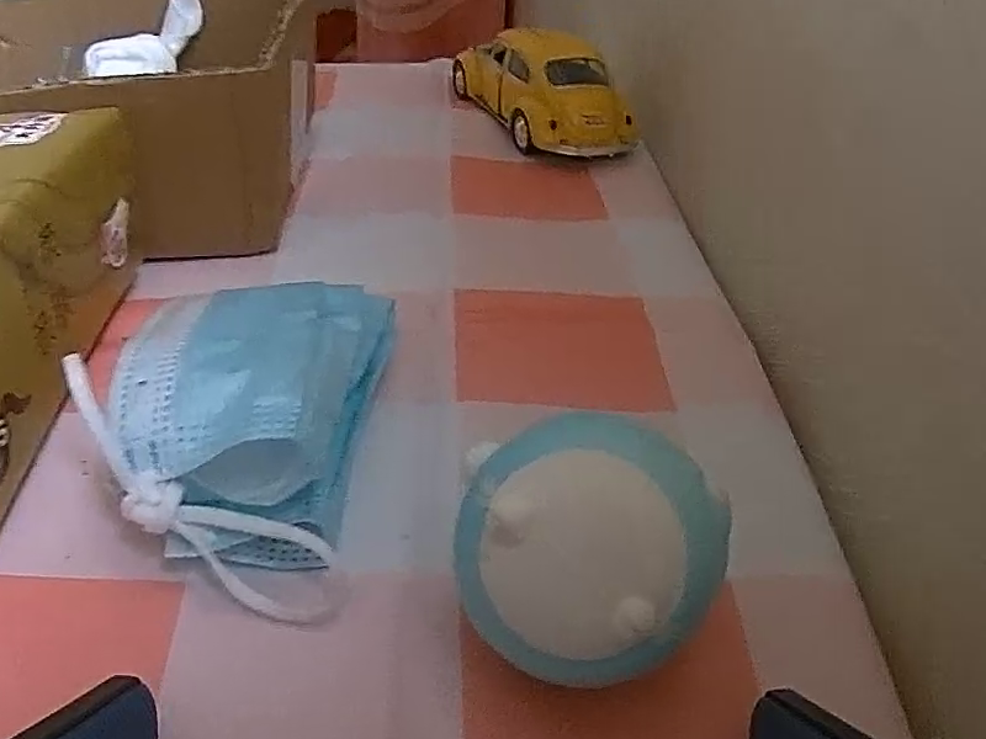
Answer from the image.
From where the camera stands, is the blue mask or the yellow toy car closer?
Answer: the blue mask
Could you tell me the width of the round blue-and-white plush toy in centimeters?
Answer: 4.4cm
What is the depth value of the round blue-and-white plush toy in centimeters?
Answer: 13.6cm
